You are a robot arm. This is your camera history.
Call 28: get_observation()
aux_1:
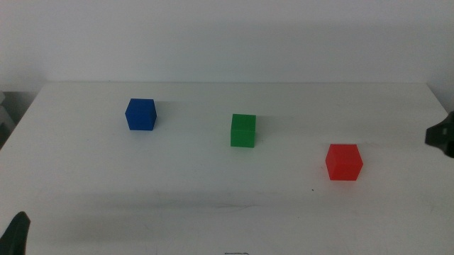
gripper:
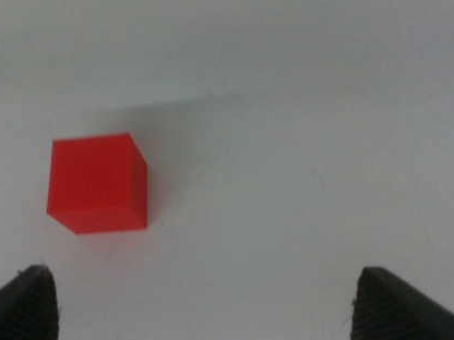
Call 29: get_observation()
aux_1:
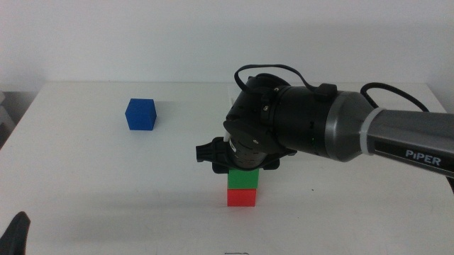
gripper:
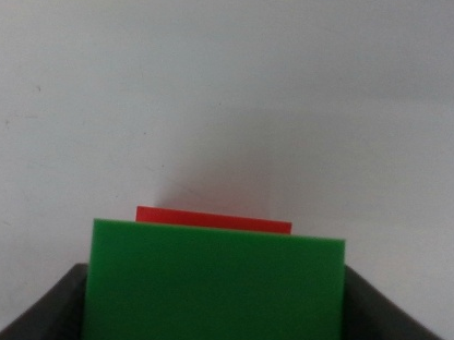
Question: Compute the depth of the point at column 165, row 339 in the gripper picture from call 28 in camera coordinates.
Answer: ~29.5 cm.

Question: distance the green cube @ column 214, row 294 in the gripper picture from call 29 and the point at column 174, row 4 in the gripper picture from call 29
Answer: ~15.5 cm.

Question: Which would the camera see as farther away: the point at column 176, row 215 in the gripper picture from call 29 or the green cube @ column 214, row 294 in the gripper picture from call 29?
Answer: The point at column 176, row 215 in the gripper picture from call 29.

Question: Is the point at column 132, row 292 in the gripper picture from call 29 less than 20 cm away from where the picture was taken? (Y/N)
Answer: Y.

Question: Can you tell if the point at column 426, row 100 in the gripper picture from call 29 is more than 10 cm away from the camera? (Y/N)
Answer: Y.

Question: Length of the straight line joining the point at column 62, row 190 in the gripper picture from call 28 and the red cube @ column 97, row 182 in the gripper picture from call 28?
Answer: ~2.2 cm.

